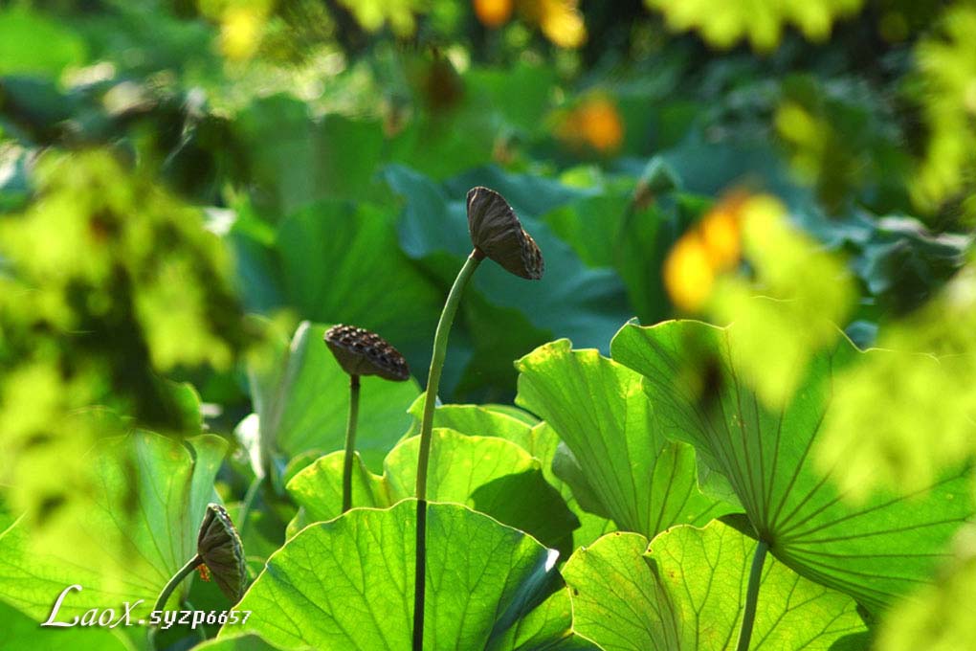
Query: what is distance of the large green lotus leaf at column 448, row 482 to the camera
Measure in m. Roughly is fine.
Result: Close to 1.53 m.
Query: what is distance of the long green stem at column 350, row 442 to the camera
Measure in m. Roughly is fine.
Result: Close to 1.54 m.
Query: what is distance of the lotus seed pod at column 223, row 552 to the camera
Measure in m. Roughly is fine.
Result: Close to 1.41 m.
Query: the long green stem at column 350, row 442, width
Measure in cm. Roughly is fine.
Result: The long green stem at column 350, row 442: about 1 cm.
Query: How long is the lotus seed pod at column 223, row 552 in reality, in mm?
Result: 91 mm, roughly.
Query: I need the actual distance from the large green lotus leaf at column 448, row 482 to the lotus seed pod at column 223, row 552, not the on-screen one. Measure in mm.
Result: It's about 242 mm.
